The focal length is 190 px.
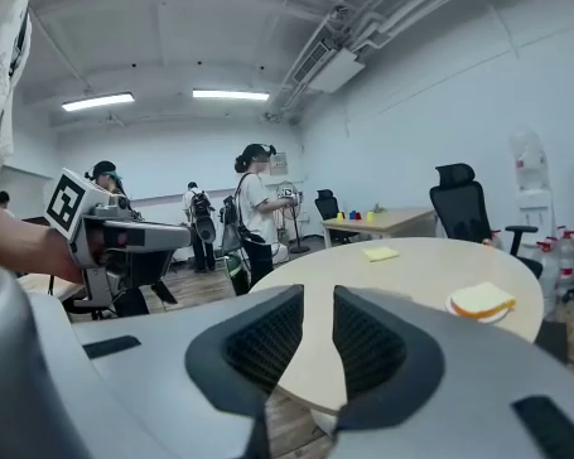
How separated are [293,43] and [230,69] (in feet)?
3.825

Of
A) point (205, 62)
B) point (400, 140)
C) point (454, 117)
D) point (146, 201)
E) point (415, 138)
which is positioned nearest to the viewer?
point (454, 117)

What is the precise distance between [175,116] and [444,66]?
4.600 meters

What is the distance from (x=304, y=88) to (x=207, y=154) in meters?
2.449

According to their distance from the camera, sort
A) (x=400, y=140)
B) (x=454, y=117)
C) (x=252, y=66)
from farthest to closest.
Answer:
(x=252, y=66) > (x=400, y=140) > (x=454, y=117)

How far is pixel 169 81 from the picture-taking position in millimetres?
2482

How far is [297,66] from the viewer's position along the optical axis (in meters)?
2.324

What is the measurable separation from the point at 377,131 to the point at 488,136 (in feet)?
4.962

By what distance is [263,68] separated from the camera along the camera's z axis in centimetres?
260.3

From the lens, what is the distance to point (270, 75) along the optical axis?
2796 mm

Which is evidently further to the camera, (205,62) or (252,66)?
(252,66)

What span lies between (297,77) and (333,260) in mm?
2857

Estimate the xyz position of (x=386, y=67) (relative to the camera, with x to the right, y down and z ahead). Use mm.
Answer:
(1319, -2194, 1793)

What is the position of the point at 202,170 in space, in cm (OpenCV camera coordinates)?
(-184.7, -120.4, 387.3)

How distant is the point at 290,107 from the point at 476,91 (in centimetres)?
340.6

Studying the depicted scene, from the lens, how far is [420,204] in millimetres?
1953

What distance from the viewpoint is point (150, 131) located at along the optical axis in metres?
3.376

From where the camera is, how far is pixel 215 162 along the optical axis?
393.4cm

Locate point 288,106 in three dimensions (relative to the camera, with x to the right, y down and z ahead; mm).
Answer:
(-36, -2539, 3460)

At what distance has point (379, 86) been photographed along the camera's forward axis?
6.630 ft

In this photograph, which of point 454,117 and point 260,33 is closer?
point 454,117

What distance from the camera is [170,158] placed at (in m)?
3.619

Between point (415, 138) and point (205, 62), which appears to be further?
point (205, 62)
